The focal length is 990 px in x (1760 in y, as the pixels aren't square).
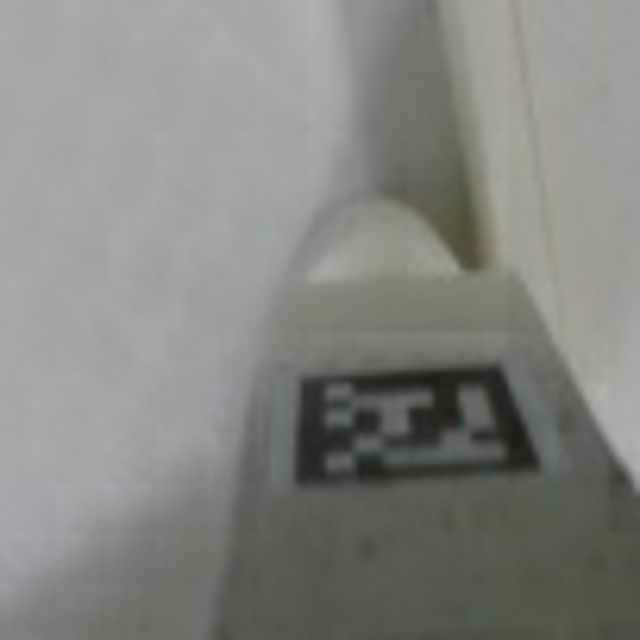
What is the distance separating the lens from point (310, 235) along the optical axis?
0.158m

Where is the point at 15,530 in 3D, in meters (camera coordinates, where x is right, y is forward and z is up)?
(-0.049, 0.163, -0.019)

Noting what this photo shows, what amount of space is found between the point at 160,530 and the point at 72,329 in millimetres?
23

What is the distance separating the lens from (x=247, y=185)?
0.519ft

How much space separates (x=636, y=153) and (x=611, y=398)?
19 mm

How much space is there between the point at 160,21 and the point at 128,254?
0.021 metres

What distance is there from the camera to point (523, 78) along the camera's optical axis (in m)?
0.131

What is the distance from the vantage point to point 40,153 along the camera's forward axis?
0.518ft

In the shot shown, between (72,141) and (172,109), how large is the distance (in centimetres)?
1.6

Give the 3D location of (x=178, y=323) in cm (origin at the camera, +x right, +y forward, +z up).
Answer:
(-2.3, 16.0, 0.0)

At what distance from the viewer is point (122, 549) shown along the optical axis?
163 mm

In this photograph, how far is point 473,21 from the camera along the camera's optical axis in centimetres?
13.0

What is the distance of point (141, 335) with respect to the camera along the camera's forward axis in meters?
0.160

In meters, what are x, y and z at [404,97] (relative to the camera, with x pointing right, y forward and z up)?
(0.013, 0.157, 0.020)

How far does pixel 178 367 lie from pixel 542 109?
0.064 m

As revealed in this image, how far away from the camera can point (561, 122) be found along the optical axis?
13.1 cm

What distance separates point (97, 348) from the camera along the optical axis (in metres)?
0.161
